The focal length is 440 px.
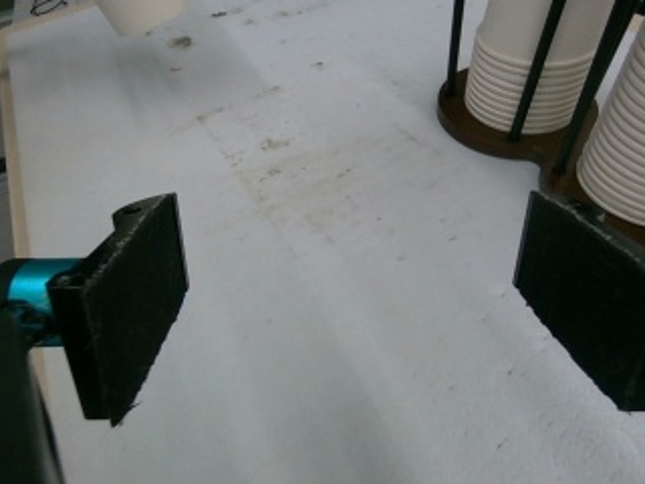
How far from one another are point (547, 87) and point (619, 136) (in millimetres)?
60

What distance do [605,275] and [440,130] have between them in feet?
0.827

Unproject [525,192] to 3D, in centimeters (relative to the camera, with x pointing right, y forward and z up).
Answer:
(12.4, 27.0, 3.0)

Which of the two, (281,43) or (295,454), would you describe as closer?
(295,454)

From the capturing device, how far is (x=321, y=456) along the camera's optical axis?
184 millimetres

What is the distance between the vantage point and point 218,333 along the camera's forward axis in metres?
0.226

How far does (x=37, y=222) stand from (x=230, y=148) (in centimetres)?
14.1

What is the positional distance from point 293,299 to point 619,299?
173 mm

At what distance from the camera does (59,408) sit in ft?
0.680

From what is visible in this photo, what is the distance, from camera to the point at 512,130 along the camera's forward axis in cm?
28.1

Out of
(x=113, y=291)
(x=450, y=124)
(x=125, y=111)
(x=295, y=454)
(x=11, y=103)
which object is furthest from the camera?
(x=11, y=103)

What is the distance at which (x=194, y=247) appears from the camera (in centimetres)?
26.6

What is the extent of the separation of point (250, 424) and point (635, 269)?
0.546ft

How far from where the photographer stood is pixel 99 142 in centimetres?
34.5

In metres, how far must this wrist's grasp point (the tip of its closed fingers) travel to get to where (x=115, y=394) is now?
0.060

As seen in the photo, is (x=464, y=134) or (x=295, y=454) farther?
(x=464, y=134)

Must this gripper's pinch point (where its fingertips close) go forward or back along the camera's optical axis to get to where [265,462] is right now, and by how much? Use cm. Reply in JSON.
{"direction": "forward", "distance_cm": 7.2}

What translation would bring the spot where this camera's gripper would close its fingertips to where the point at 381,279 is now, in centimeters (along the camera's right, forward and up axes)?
(2.5, 12.6, -1.4)

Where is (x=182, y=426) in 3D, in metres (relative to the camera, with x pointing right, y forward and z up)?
(-0.064, 0.197, -0.084)

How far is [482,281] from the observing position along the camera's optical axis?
232 mm

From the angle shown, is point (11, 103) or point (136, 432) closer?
point (136, 432)

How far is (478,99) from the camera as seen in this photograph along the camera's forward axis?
0.294 meters

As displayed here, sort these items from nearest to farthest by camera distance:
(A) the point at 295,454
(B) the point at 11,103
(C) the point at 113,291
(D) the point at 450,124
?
(C) the point at 113,291
(A) the point at 295,454
(D) the point at 450,124
(B) the point at 11,103

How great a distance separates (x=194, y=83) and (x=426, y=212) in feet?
0.822

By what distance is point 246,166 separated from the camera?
0.309 metres

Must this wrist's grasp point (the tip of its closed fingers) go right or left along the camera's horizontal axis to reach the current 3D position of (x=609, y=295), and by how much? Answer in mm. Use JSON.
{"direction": "right", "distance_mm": 46}

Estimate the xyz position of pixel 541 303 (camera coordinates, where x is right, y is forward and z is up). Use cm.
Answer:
(5.1, 10.3, -1.4)
